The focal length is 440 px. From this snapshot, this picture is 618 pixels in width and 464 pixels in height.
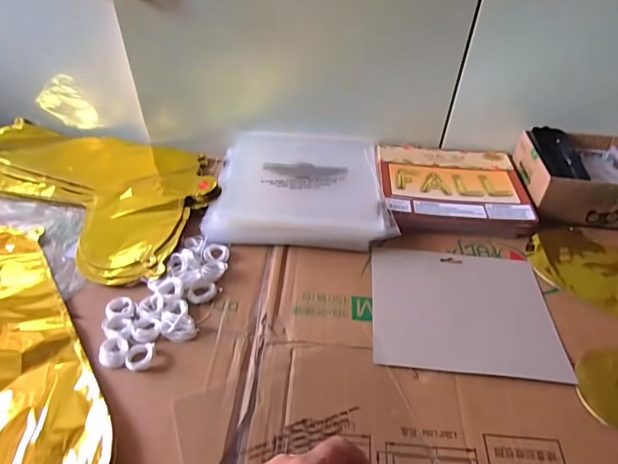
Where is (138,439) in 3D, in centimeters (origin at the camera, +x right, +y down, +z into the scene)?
(-14.5, 17.6, 37.2)

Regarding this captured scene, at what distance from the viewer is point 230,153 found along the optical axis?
667 millimetres

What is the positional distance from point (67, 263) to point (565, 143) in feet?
2.262

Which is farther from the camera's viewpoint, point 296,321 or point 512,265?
point 512,265

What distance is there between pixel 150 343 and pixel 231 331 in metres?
0.080

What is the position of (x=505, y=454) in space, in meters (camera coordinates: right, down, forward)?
(0.168, 0.190, 0.375)

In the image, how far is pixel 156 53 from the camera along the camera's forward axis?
0.638m

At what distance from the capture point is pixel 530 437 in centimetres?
38.5

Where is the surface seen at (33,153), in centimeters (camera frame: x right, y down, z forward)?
(-43.1, -12.2, 68.5)

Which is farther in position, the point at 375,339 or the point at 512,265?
the point at 512,265

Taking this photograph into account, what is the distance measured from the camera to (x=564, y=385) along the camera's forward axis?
0.418 metres

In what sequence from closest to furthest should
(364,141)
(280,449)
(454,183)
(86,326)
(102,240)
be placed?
(280,449) < (86,326) < (102,240) < (454,183) < (364,141)

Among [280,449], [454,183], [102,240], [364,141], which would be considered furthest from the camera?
[364,141]

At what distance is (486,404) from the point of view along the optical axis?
15.95 inches

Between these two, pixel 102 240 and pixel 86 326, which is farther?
pixel 102 240

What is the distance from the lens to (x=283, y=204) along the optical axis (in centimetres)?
56.2

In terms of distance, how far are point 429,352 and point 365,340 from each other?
2.52 inches

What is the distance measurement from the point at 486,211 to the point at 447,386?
25.3cm

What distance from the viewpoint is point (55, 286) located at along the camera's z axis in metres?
0.485

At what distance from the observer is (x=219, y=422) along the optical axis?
38.5cm

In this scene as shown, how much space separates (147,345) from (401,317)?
0.260 m

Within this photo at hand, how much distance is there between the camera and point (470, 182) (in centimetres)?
61.7

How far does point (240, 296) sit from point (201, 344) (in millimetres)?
71
